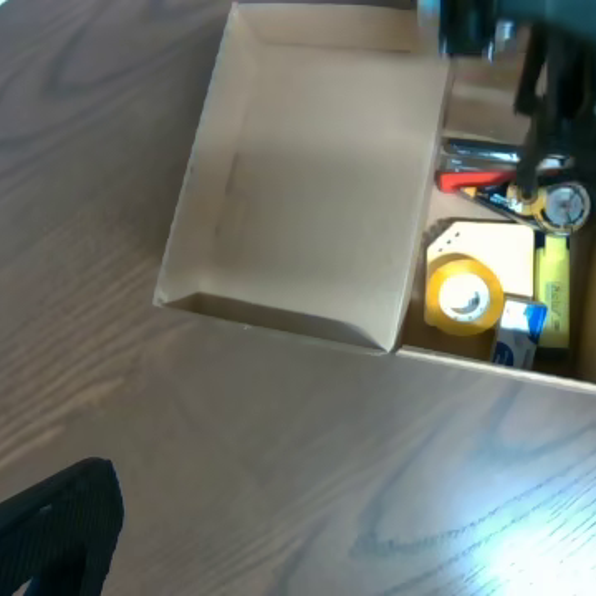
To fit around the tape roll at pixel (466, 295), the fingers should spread 0.06 meters.
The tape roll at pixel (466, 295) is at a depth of 0.40 meters.
